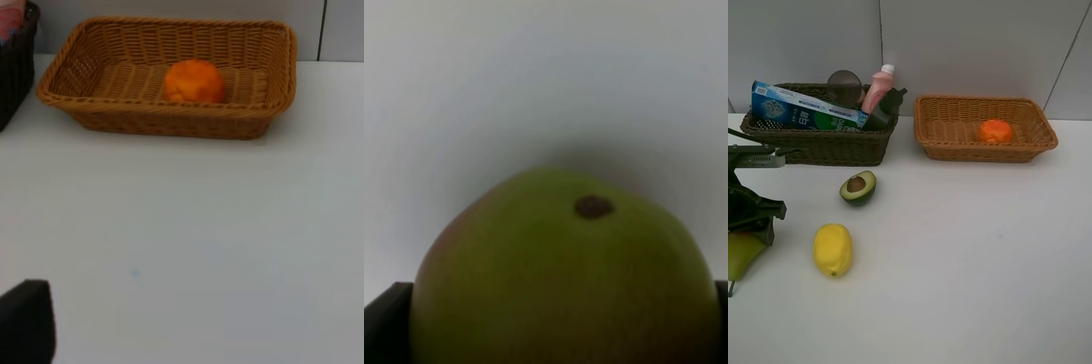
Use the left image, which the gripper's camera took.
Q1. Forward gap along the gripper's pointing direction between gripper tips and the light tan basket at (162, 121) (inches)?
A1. 16.8 in

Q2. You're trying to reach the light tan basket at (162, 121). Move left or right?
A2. Left

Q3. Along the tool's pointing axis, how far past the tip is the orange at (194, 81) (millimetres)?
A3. 439 mm

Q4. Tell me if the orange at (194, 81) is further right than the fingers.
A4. No

